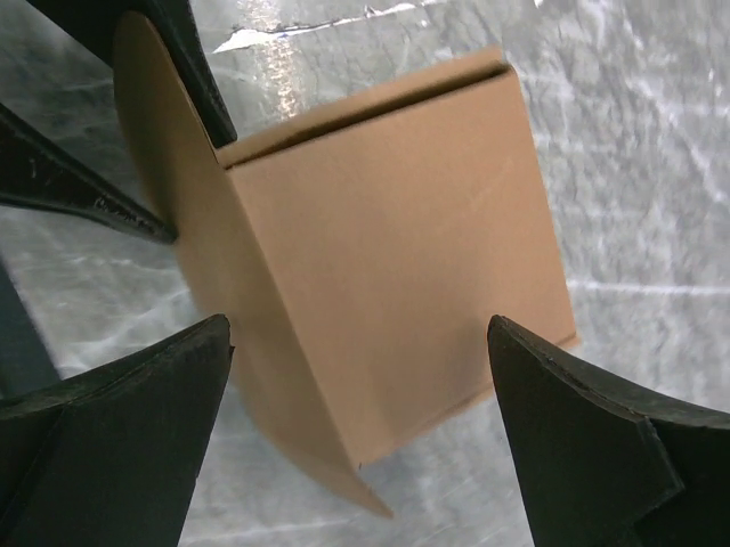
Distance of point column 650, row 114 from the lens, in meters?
0.245 m.
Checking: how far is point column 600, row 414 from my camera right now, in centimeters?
7.6 cm.
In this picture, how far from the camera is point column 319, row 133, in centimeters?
13.3 cm.
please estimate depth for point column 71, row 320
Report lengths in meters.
0.178 m.
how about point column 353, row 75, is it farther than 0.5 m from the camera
No.
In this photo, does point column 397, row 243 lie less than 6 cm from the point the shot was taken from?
No.
